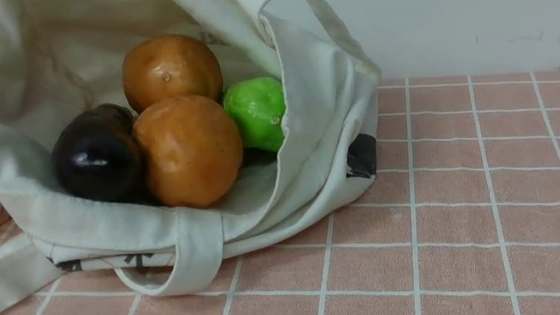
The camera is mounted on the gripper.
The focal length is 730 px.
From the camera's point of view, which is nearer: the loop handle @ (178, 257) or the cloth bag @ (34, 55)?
the loop handle
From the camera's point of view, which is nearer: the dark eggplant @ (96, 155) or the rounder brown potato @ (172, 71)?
the dark eggplant
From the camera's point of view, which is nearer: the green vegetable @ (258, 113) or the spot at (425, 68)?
the green vegetable @ (258, 113)
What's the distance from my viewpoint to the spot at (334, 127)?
39 centimeters
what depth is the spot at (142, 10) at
44 centimeters
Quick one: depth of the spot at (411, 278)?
36 centimeters
